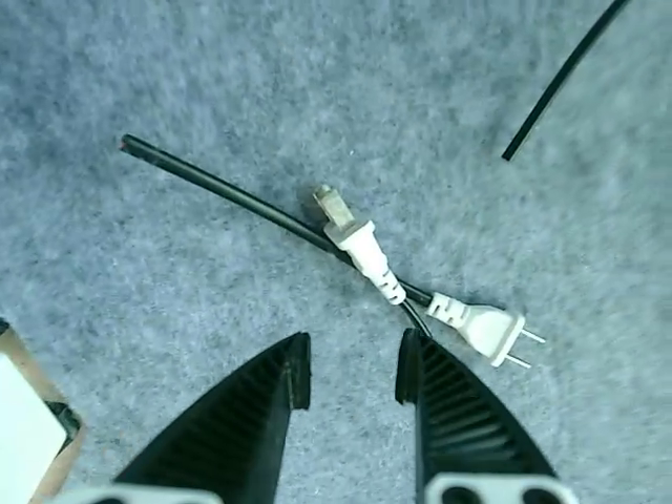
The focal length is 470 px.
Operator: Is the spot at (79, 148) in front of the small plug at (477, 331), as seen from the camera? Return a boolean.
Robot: True
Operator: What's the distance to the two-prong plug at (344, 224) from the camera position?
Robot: Roughly 0.173 m.
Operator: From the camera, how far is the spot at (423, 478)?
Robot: It's about 0.078 m away.
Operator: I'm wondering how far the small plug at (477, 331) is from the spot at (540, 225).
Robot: Best guess: 0.052 m.
